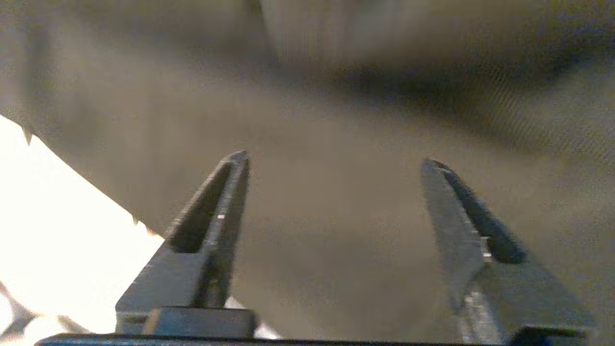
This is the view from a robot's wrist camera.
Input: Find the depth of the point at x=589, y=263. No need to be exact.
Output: 19 centimeters
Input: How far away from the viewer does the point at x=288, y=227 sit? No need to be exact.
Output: 26 centimeters
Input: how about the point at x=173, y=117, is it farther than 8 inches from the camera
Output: yes
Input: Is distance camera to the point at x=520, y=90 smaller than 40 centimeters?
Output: yes
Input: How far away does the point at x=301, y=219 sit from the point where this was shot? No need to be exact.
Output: 26 centimeters
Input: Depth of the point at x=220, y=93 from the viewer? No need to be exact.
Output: 23 centimeters
